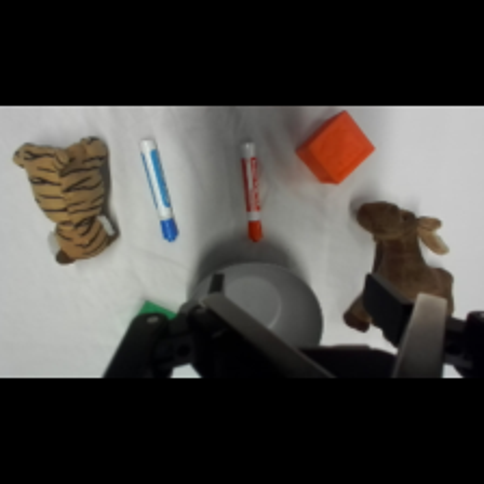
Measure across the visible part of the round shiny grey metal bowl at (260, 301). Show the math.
True size ≈ 13.9 cm
Edges: (233, 266), (321, 332)
Size in pixels = √((321 − 233)² + (332 − 266)²) = 110 px
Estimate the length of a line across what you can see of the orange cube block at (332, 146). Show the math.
True size ≈ 5.7 cm
Edges: (318, 130), (352, 169)
Size in pixels = √((352 − 318)² + (169 − 130)²) = 52 px
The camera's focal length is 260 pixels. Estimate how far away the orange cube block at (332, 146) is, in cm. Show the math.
Depth = focal length × true size / size in pixels = 260 × 5.7 / 52 = 28.5 cm
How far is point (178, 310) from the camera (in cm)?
36.1
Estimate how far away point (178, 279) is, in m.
0.359
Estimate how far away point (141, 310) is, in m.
0.346
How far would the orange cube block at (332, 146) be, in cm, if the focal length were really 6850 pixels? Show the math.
Depth = focal length × true size / size in pixels = 6850 × 5.7 / 52 = 750.9 cm
